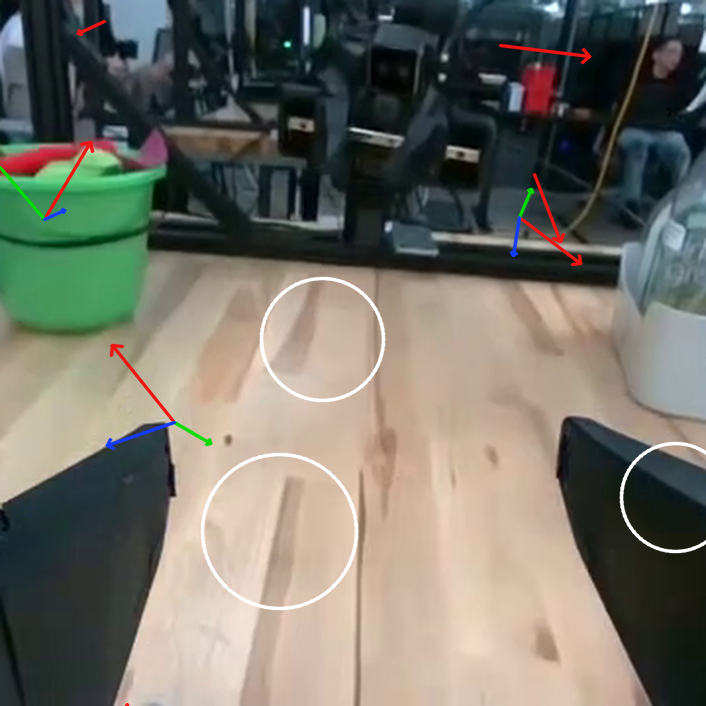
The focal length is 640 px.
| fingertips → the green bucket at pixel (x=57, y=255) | 43.6 centimeters |
